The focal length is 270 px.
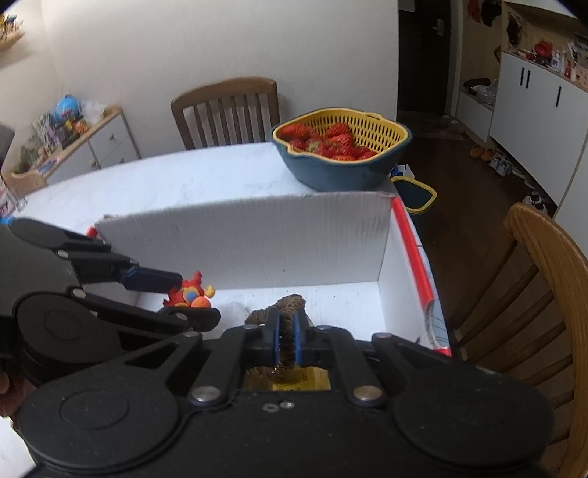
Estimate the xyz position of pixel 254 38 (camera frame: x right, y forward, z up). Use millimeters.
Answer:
(-136, 840, 845)

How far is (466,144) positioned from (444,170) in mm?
668

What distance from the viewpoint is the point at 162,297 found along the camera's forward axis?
0.28 metres

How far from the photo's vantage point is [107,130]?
0.94 meters

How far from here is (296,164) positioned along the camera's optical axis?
1.138ft

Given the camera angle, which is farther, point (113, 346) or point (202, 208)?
point (202, 208)

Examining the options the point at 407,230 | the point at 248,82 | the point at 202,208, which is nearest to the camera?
the point at 407,230

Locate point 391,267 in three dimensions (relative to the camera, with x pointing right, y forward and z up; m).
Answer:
(0.084, 0.213, -0.013)

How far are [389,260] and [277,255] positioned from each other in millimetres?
98

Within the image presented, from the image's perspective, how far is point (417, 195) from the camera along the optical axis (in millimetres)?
1116

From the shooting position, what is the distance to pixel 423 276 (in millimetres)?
144

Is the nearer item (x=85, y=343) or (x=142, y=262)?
(x=85, y=343)

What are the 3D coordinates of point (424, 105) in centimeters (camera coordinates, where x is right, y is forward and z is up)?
(140.9, 229.8, 150.7)

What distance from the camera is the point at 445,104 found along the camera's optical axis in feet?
7.43

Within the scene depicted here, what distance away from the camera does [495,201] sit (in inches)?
55.94

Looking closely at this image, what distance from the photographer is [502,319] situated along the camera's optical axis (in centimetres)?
86.2

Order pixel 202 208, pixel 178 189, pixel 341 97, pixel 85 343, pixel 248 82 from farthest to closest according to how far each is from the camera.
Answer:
pixel 341 97
pixel 248 82
pixel 178 189
pixel 202 208
pixel 85 343

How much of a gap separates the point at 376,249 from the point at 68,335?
229 millimetres

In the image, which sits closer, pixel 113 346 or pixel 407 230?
pixel 113 346

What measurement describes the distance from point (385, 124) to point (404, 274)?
29.6 centimetres

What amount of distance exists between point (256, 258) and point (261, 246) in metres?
0.02

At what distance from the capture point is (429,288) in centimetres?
13.9

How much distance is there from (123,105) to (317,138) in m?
1.18
